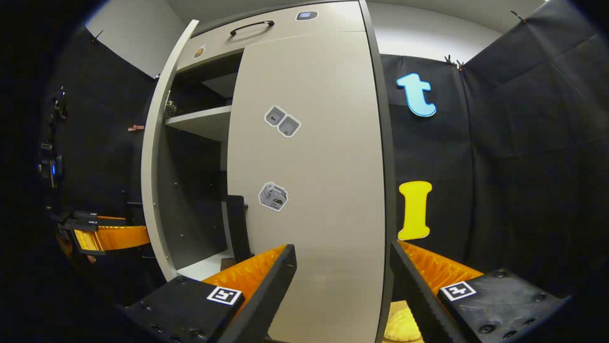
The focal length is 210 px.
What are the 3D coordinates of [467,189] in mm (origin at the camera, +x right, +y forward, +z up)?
(749, 708, -116)

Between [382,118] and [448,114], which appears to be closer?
[382,118]

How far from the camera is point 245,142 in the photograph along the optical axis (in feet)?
1.014

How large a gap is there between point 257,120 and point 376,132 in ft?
0.607

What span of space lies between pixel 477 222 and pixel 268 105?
993mm

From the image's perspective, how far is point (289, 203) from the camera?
29.1 cm

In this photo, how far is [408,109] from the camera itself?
2.606 feet

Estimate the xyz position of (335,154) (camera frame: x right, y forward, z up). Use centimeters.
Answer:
(4.3, 28.1, 2.7)

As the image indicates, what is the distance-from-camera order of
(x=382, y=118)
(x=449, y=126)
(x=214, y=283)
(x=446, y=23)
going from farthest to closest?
(x=446, y=23) → (x=449, y=126) → (x=382, y=118) → (x=214, y=283)

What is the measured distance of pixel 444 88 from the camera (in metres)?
0.756

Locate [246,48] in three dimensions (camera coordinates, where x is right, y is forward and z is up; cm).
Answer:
(-13.4, 32.9, 27.9)

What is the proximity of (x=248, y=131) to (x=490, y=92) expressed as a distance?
39.22 inches

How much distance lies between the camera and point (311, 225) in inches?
11.17

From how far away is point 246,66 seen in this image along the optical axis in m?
0.321

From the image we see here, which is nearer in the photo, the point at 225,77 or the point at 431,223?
the point at 225,77

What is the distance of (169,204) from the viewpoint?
42.1 cm

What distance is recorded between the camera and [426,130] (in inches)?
30.39

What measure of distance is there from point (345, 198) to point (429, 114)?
0.784 metres

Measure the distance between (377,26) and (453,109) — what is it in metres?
0.861

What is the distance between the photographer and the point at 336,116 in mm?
282

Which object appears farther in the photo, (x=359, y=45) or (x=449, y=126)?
(x=449, y=126)

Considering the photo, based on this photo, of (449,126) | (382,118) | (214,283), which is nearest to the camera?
(214,283)

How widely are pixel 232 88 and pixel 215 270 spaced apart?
63.2cm
